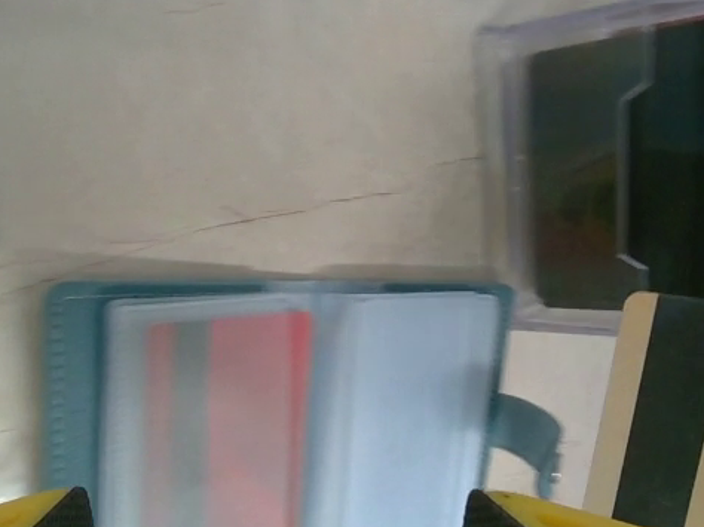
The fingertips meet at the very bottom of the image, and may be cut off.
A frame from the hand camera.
To be level with the red credit card seen at <238, 450>, the gripper must still advance 5.6 centimetres.
Relative to the end effector, the red credit card seen at <238, 450> falls on the left.
